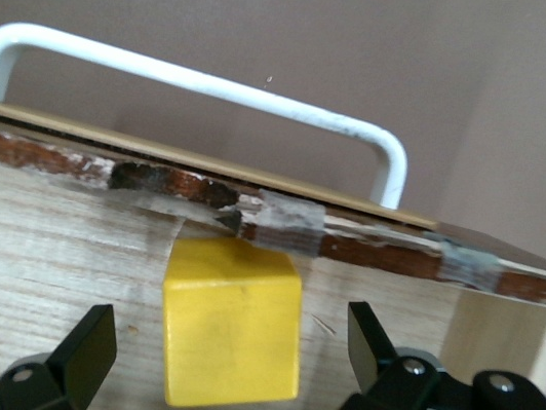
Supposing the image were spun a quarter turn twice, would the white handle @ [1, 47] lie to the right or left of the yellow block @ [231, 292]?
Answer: right
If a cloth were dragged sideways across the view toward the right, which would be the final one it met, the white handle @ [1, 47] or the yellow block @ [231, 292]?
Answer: the yellow block
